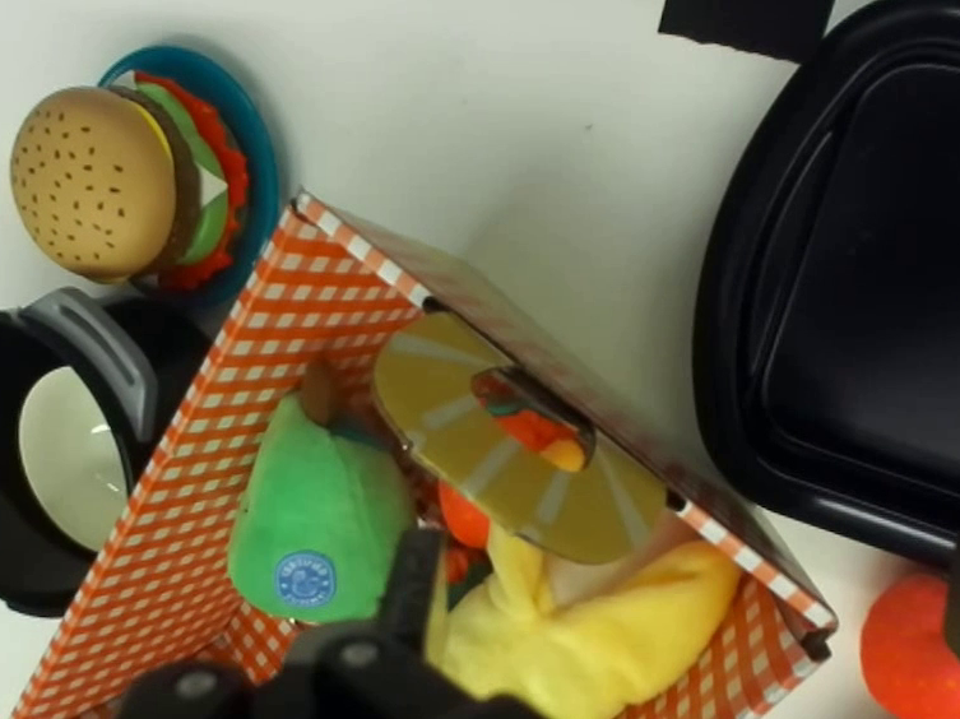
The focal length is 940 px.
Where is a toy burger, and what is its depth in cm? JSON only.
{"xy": [93, 182], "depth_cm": 31.3}
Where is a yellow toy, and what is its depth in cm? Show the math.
Position in the image: (587, 636)
Endpoints: (489, 579), (695, 662)
Span in pixels = √((695 - 489)² + (662 - 579)²) = 222 px
Actual span ≈ 6.6 cm
Distance from the camera = focal length × actual span / span in pixels = 940 × 6.6 / 222 = 27.9 cm
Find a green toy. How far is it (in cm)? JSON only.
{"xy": [318, 522], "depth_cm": 29.4}
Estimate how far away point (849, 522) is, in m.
0.292
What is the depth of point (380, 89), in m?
0.340
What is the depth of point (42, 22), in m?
0.387
